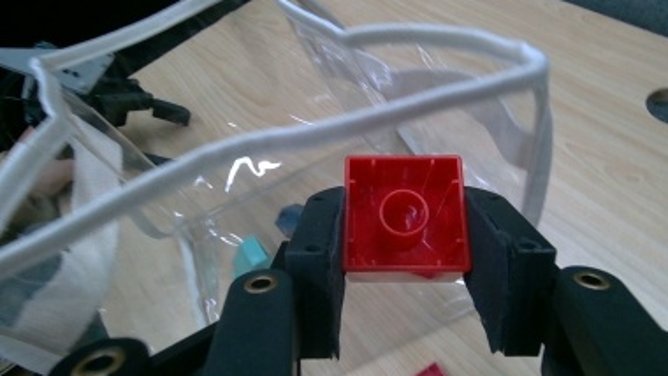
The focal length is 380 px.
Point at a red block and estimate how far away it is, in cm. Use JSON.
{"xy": [405, 213], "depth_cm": 10.6}
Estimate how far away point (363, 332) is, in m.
0.293
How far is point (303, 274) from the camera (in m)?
0.073
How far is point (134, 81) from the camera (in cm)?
42.5
